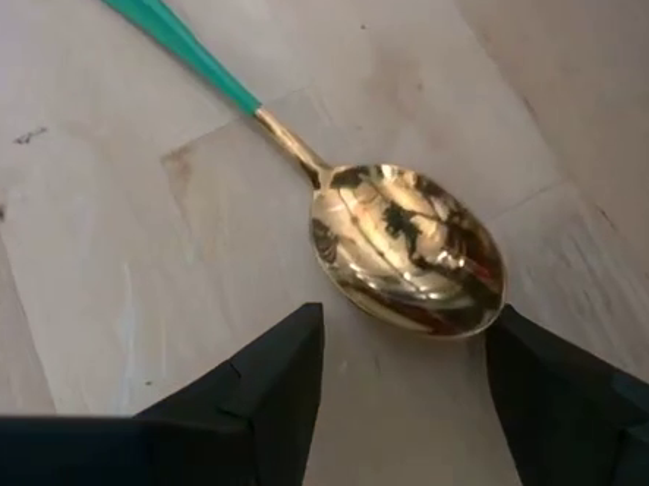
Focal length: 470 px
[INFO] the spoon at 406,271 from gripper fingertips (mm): 19
